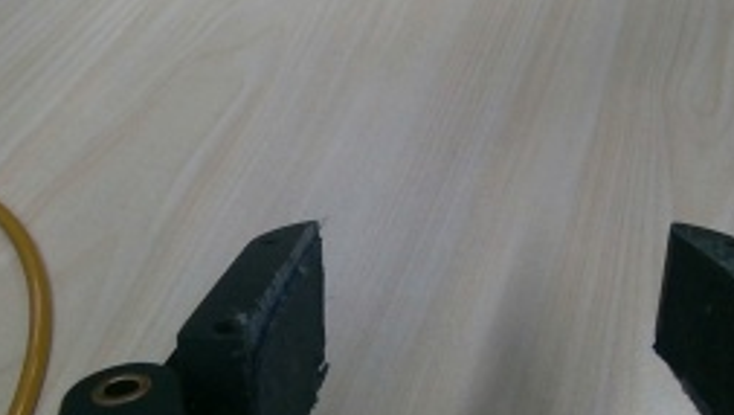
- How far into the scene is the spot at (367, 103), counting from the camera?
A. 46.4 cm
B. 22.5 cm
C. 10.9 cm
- B
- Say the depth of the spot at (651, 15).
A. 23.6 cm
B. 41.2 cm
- A
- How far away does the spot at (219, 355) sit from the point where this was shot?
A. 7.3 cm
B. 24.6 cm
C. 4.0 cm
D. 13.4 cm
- A
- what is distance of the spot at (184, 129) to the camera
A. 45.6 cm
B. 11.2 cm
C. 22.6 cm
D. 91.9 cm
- C
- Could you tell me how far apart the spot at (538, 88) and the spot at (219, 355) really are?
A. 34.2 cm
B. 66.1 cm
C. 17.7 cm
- C
